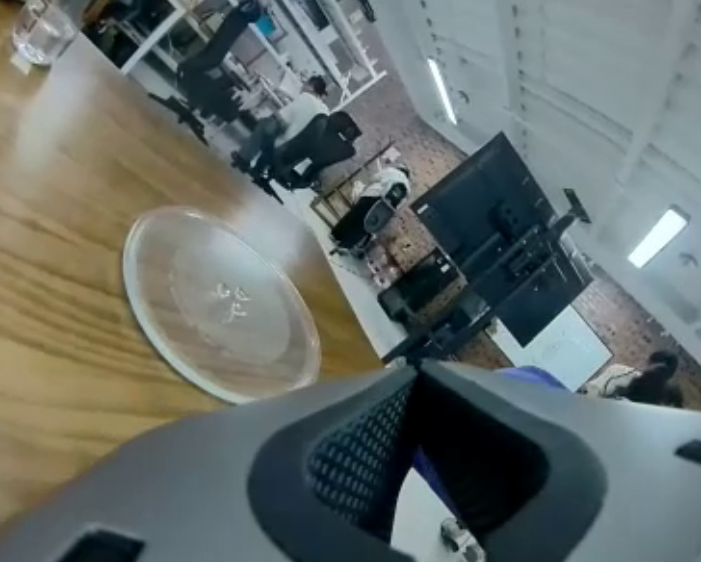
In camera coordinates, the spot at (174, 310) has a depth of 25 centimetres.
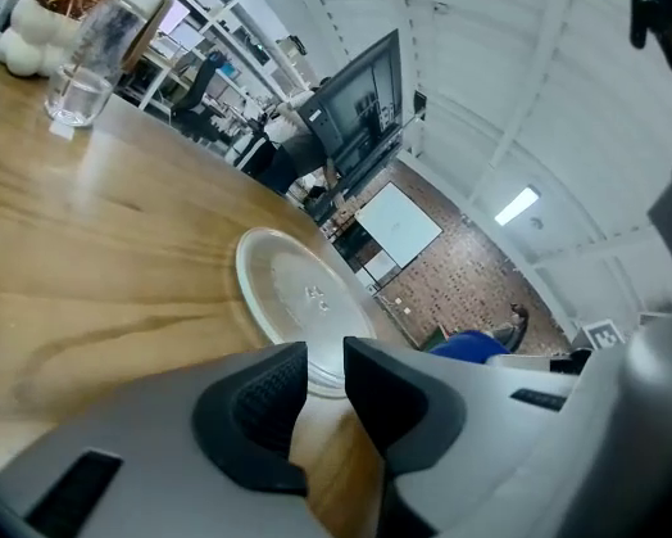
In camera coordinates, the spot at (461, 179) has a depth of 315 centimetres.
